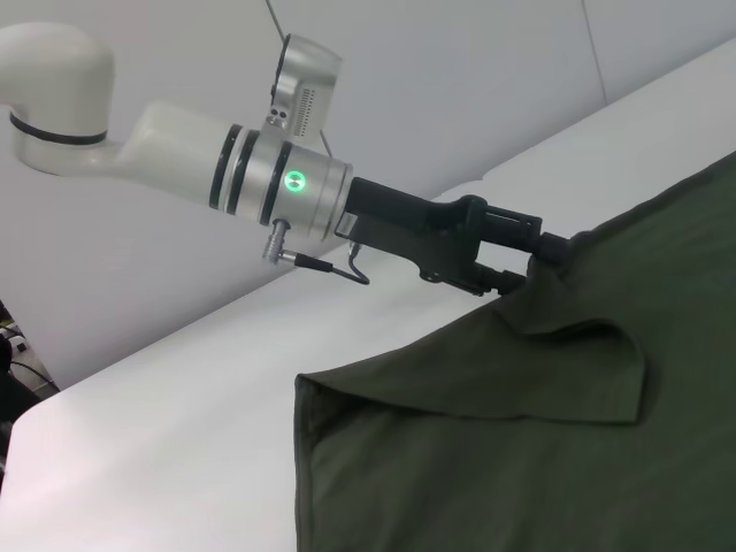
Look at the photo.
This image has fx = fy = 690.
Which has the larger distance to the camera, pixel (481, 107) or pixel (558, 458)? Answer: pixel (481, 107)
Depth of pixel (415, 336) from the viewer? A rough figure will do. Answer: 23 inches
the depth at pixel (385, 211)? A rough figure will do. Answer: 20 inches
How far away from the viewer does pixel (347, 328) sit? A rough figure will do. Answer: 25 inches
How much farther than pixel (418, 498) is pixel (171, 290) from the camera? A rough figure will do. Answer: 17 inches
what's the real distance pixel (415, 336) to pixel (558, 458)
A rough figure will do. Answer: 8 inches
